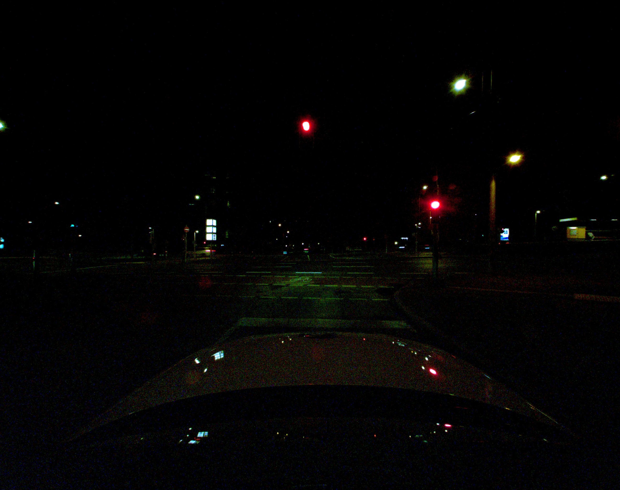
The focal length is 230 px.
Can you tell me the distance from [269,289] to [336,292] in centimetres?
235

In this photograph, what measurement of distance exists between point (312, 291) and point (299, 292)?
46cm

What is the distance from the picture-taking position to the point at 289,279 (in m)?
10.8

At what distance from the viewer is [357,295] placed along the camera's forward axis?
738cm

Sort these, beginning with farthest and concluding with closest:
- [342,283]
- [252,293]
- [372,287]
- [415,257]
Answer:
[415,257] > [342,283] > [372,287] > [252,293]

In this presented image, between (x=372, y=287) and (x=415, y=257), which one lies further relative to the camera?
(x=415, y=257)

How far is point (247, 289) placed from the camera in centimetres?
824

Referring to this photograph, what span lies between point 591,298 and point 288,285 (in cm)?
852

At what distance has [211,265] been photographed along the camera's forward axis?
823 inches

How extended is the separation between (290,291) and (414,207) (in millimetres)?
47374

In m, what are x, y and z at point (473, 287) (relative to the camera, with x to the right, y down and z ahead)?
(5.50, 1.49, 8.01)

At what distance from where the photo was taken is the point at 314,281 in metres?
9.99

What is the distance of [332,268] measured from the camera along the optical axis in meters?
15.9

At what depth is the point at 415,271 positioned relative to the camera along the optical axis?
13757mm

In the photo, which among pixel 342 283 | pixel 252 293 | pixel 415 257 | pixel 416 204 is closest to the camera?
pixel 252 293

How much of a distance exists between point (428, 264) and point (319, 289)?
12.7m

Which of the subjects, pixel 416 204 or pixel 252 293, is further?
pixel 416 204

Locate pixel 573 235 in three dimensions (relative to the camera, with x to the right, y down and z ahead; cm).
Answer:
(3551, -115, 3177)

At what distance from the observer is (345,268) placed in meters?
15.6

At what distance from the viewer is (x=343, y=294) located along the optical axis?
7.39 meters

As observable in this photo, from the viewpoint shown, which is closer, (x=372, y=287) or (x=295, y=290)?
(x=295, y=290)

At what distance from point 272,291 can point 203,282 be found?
13.0 ft

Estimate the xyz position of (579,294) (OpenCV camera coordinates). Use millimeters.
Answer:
(6980, 1336, 6115)
